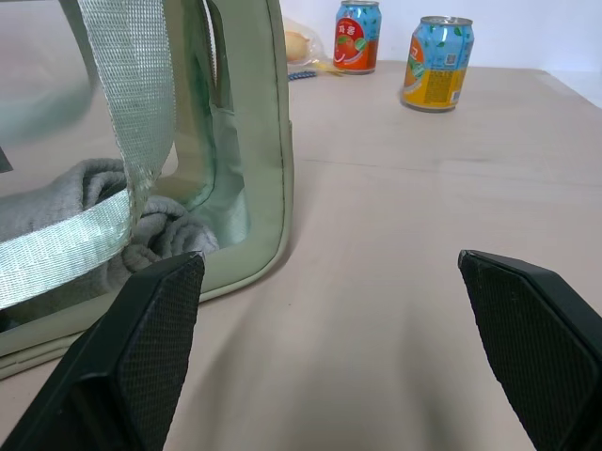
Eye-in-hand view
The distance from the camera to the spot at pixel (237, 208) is 205 millimetres.
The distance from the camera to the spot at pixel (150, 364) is 67 millimetres.
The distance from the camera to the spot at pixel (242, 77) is 155 millimetres.
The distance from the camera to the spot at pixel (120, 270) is 163 millimetres.
